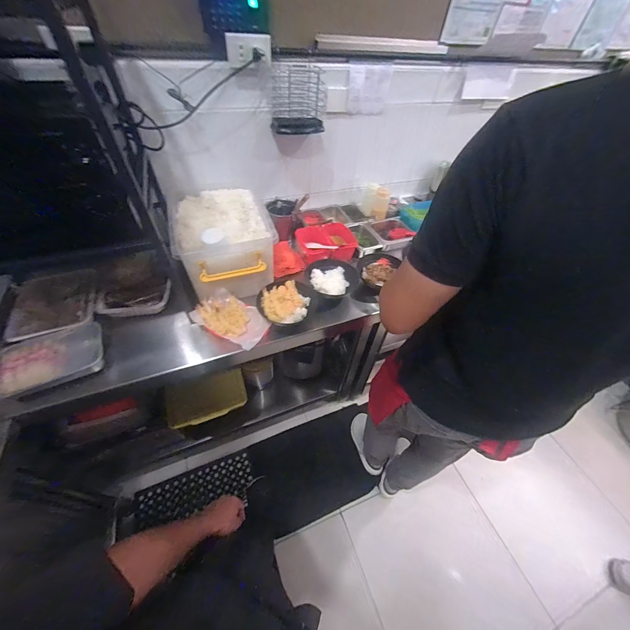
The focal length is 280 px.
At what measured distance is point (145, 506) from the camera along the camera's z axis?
115.6cm

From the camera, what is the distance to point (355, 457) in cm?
143.4

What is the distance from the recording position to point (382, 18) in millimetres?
888

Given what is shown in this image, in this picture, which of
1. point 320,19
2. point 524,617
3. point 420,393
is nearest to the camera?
point 420,393

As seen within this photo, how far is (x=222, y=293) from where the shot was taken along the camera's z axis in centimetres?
86.4

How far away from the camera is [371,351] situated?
1149 millimetres

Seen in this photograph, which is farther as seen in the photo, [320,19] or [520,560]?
[520,560]

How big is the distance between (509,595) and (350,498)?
687mm

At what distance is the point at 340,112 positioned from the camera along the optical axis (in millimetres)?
1001

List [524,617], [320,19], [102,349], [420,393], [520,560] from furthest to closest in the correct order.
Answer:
[520,560], [524,617], [320,19], [102,349], [420,393]

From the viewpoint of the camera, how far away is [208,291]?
0.837 meters

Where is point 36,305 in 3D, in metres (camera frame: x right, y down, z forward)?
(-0.815, -0.028, 0.805)

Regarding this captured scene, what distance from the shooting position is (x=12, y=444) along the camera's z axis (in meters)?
0.647

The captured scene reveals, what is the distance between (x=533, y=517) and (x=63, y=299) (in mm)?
2034

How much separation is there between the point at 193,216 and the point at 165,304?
0.299 m

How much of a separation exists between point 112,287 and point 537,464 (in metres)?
1.879

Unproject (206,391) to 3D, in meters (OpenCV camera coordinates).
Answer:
(-0.450, 0.318, 1.139)

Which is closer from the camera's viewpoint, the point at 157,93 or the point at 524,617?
the point at 157,93

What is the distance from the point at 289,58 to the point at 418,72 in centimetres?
48.4

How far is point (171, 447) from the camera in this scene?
118.2 cm

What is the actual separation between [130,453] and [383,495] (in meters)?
1.073

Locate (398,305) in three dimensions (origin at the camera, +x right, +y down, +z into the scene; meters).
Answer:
(0.137, -0.016, 0.450)

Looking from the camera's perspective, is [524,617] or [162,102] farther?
[524,617]
